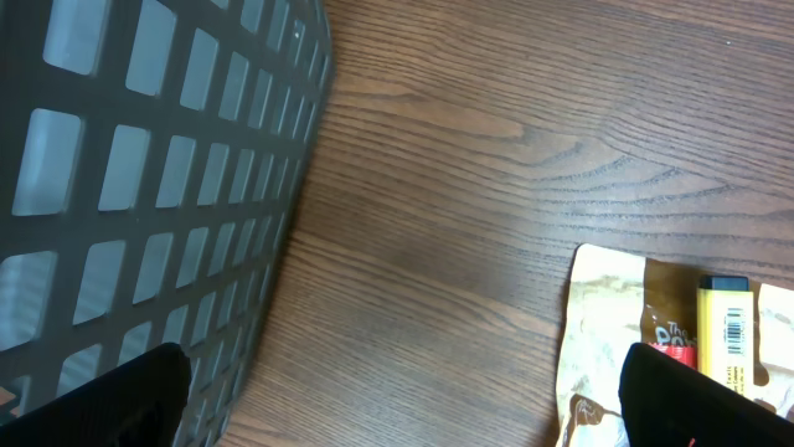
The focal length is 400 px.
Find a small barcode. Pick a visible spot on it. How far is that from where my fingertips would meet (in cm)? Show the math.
Where the fingertips would meet: pixel (395, 367), depth ≈ 9.5 cm
Small barcode: pixel (735, 317), depth ≈ 22.1 cm
Ahead = object depth - fingertip depth = 22.1 - 9.5 = 12.6 cm
Right of the fingertips ≈ 18.7 cm
Down from the fingertips ≈ 1.7 cm
Total distance = √(ahead² + right² + down²) = √(12.6² + 18.7² + 1.7²) = 22.6 cm
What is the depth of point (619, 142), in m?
0.26
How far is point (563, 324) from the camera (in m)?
0.28
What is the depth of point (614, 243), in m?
0.27
